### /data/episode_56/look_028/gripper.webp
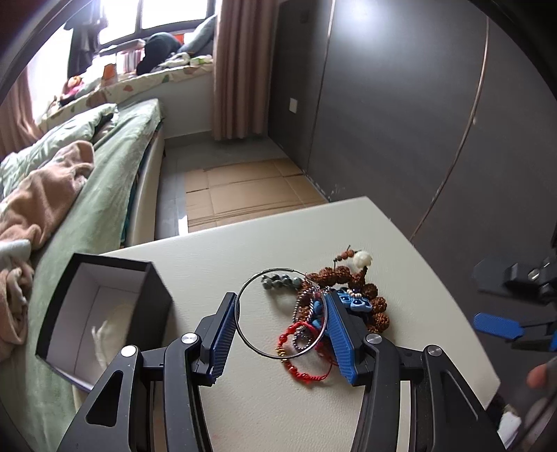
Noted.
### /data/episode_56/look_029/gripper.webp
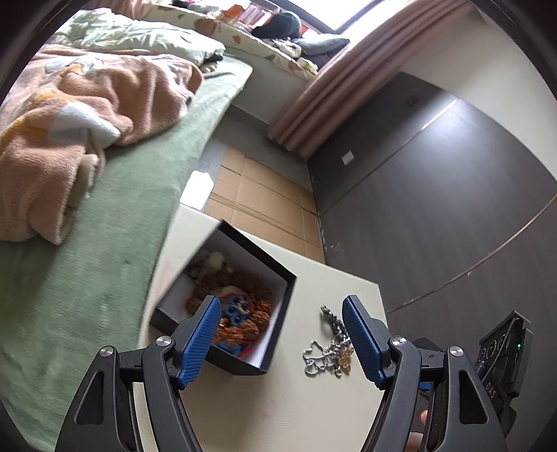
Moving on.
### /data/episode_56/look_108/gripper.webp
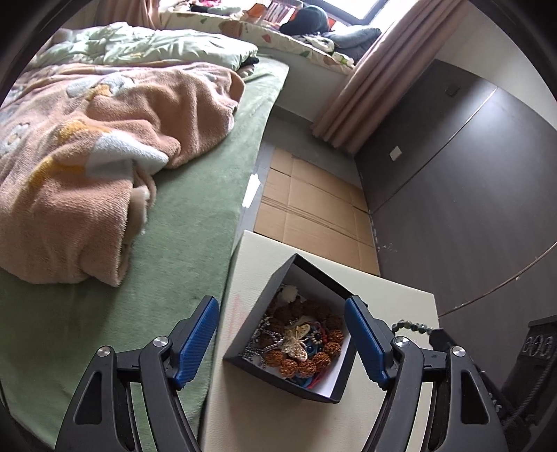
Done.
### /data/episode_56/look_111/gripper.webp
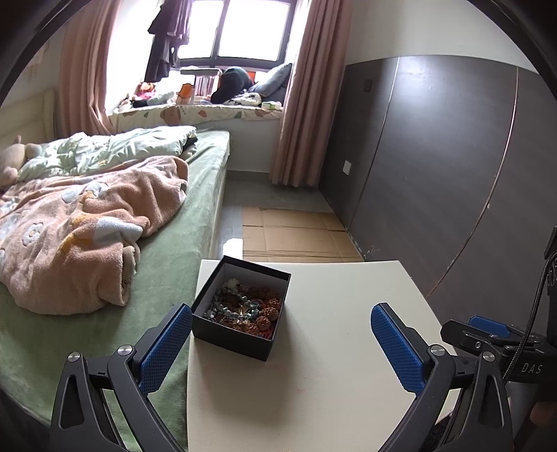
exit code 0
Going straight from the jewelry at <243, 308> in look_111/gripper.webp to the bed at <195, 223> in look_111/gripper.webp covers 10.7 in.
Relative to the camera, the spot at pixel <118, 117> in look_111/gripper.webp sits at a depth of 46.8 in.
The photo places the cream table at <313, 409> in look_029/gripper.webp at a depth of 8.2 in.
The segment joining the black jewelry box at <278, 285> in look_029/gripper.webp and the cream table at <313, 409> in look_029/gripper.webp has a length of 6.8 in.
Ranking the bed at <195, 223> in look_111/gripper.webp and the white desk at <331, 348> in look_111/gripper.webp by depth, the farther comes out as the bed.
